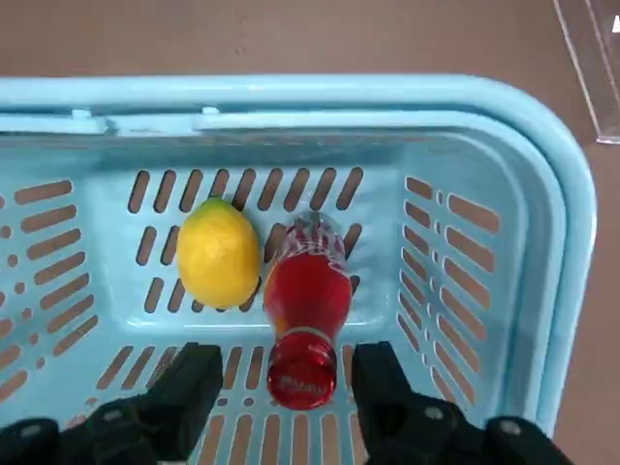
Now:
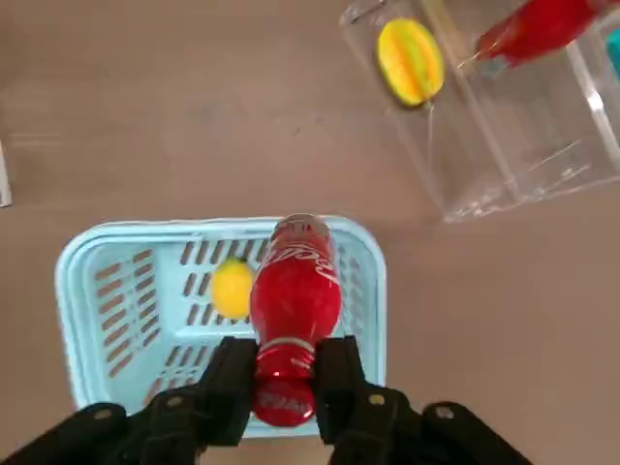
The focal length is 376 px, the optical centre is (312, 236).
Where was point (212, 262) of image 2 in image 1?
[183, 208]
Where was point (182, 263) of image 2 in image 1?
[131, 208]
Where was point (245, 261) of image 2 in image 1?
[239, 208]
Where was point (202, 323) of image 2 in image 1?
[170, 309]
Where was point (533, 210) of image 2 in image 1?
out of view
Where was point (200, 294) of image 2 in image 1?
[163, 262]
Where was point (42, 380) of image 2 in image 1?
out of view
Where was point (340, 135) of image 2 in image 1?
out of view
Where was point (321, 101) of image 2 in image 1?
out of view
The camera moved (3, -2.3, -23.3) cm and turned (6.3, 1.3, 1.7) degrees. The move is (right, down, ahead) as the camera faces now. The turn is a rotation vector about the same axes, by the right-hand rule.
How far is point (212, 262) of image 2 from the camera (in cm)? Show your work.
Same point in image 1: (183, 208)
Lens distortion: small
Corrected for the turn = (183, 208) rotated by (-6.3, -1.3, -1.7) degrees = (173, 253)
Parallax in x = 173 − 212 = -39 px
Pixels from centre = 173 − 312 = -139 px
Depth = (focal length × move right − pixels from centre × move ahead) / parallax = (376 × 3 − (-139) × (-23.3)) / (-39) = (1128 − 3238.7) / (-39) = -2110.7 / (-39) = 54.1 cm
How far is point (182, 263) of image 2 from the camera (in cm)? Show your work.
Same point in image 1: (131, 208)
Lens distortion: small
Corrected for the turn = (131, 208) rotated by (-6.3, -1.3, -1.7) degrees = (120, 255)
Parallax in x = 120 − 182 = -62 px
Pixels from centre = 120 − 312 = -192 px
Depth = (focal length × move right − pixels from centre × move ahead) / parallax = (376 × 3 − (-192) × (-23.3)) / (-62) = (1128 − 4473.6) / (-62) = -3345.6 / (-62) = 54.0 cm
